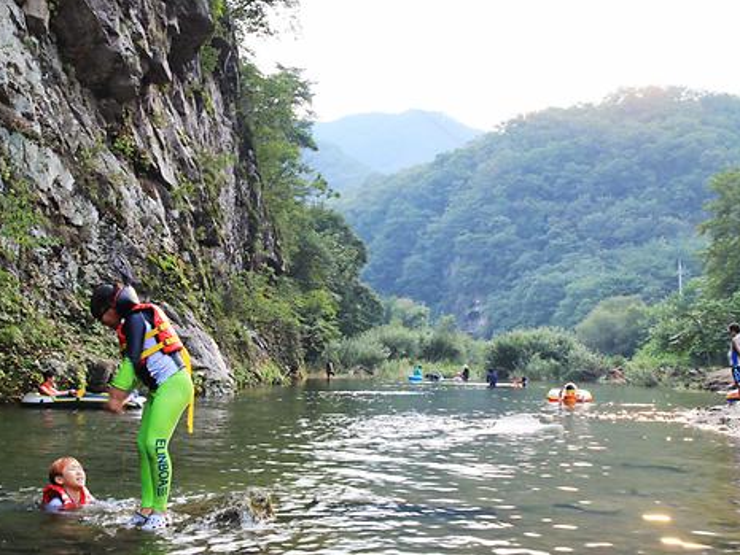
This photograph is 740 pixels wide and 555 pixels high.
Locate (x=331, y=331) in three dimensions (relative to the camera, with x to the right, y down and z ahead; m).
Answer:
(-2.58, 3.53, 57.26)

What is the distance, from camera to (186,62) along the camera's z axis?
37.3m

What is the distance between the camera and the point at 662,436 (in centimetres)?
1773

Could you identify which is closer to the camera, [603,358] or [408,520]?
[408,520]

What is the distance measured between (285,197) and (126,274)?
28191mm

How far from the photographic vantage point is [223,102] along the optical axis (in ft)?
145

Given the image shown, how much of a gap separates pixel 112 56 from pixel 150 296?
25.9ft

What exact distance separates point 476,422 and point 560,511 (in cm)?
1208

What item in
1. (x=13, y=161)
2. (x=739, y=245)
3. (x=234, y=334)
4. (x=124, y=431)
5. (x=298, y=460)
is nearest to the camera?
(x=298, y=460)

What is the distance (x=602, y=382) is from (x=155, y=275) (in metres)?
41.8

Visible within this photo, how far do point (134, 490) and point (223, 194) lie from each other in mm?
32071

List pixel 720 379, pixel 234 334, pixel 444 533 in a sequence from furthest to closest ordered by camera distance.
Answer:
1. pixel 720 379
2. pixel 234 334
3. pixel 444 533

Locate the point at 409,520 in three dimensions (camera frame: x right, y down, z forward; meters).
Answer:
(0.36, 2.29, 8.35)

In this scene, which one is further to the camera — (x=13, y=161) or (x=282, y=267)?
(x=282, y=267)

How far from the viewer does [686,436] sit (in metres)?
17.7

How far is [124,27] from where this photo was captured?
29428 millimetres

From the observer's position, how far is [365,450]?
14145 millimetres

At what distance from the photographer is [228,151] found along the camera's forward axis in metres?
43.2

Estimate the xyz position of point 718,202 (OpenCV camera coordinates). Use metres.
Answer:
(28.69, -6.14, 76.37)

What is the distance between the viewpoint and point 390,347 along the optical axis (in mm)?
72750

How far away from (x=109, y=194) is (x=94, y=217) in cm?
158

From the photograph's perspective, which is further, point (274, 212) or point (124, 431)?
point (274, 212)

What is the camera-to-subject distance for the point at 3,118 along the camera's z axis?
915 inches
